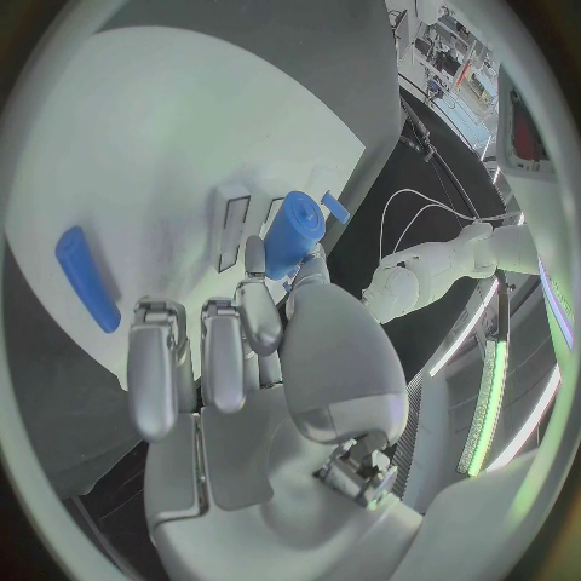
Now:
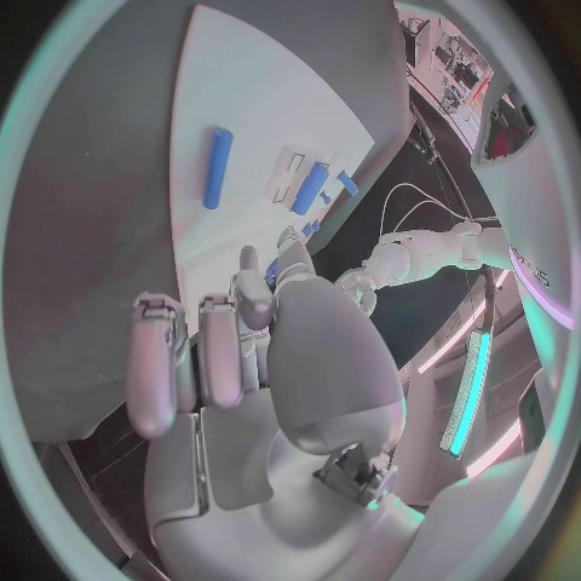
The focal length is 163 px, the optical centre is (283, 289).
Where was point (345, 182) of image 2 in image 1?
[331, 206]
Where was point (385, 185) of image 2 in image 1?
[380, 196]
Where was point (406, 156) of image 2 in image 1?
[399, 157]
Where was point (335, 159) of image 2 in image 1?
[314, 179]
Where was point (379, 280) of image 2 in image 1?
[384, 314]
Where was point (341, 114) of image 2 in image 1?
[311, 113]
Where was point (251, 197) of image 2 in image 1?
[183, 276]
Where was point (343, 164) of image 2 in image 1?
[325, 183]
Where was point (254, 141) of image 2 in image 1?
[146, 207]
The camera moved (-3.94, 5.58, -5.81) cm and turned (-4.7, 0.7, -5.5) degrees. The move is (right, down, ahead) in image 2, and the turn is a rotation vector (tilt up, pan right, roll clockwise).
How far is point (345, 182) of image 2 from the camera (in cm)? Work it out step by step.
In image 1: (331, 206)
Lens distortion: too large to triangulate
Depth ≈ 25.8 cm
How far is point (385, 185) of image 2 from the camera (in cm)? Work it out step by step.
In image 1: (380, 196)
Lens distortion: too large to triangulate
Depth ≈ 60.1 cm
